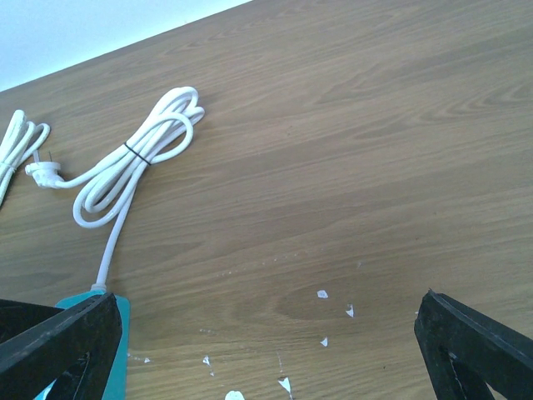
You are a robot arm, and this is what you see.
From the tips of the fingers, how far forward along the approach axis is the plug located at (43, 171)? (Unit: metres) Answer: 0.27 m
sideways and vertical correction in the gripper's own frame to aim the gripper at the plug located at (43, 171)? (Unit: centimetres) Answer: left by 25 cm and down by 6 cm
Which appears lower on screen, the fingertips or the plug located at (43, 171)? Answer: the fingertips
